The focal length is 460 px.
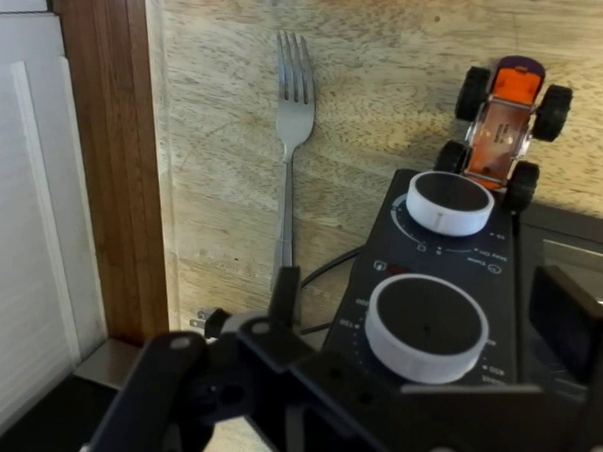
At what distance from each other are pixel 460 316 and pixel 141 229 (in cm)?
166.1

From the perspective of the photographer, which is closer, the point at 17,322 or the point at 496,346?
the point at 496,346

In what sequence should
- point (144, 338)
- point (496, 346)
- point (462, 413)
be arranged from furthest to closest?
1. point (144, 338)
2. point (496, 346)
3. point (462, 413)

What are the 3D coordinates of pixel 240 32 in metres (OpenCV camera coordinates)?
(-0.039, -0.125, 0.302)

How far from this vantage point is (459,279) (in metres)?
0.201

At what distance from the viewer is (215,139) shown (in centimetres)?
34.4

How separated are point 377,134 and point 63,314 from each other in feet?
5.779

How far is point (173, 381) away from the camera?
98mm

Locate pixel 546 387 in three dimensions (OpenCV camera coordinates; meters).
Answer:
(0.090, 0.059, 0.164)

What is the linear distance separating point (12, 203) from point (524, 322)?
62.36 inches

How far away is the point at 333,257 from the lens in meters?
0.353

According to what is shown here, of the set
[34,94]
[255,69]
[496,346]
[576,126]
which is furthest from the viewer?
[34,94]

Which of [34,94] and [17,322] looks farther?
[17,322]

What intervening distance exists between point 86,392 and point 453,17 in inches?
75.22

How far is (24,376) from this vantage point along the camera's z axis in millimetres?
1642

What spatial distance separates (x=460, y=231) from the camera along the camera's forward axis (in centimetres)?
21.7

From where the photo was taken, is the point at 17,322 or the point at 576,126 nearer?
the point at 576,126

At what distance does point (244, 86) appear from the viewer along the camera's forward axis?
31.7 centimetres

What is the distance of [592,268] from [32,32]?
1.560 m

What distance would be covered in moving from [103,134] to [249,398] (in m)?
1.620

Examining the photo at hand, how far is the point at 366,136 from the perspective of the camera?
302 mm

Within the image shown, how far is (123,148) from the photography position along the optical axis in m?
1.567

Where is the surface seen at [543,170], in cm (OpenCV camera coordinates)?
(14.8, -3.4, 27.3)
